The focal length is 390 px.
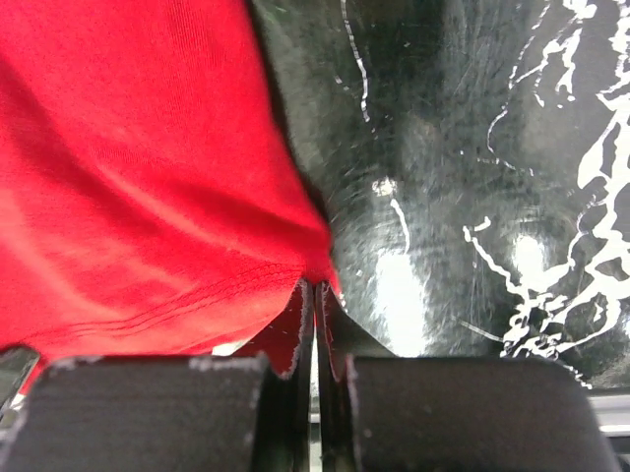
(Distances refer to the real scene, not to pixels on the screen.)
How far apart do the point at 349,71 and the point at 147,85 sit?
63 mm

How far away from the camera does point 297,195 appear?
144 mm

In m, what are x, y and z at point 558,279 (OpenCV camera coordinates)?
(0.103, 0.017, 0.164)

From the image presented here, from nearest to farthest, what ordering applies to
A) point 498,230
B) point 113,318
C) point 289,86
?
point 289,86, point 498,230, point 113,318

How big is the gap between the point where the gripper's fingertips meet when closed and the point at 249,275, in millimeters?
31

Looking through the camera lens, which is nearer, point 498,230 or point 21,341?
point 498,230

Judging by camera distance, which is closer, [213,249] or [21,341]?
[213,249]

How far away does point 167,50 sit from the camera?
114mm

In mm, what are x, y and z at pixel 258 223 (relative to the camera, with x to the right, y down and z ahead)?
(-23, -6, 148)

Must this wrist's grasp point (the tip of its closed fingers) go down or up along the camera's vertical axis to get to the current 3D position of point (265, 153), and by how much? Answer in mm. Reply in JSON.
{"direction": "up", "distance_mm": 49}

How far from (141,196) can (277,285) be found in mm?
63

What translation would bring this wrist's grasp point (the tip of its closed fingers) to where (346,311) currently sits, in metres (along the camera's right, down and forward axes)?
(0.015, 0.014, 0.034)

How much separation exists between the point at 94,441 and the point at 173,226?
0.13 m

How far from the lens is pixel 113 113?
0.409 feet

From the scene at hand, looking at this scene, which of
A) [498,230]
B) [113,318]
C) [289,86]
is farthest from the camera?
[113,318]

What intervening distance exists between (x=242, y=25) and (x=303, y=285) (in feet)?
0.28

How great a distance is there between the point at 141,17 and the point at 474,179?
119 millimetres

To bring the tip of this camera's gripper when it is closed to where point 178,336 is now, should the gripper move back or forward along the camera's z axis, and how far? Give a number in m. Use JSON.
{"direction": "forward", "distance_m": 0.036}

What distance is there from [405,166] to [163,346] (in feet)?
0.47

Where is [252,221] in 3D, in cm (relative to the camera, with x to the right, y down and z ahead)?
(-2.5, -0.7, 14.7)

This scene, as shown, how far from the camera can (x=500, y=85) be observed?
0.12 meters

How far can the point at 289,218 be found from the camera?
148mm

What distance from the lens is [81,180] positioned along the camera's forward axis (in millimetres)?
139

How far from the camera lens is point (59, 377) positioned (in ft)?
0.11

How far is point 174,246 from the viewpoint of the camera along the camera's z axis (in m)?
0.15

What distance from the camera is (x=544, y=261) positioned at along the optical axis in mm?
159

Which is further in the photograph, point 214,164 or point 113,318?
point 113,318
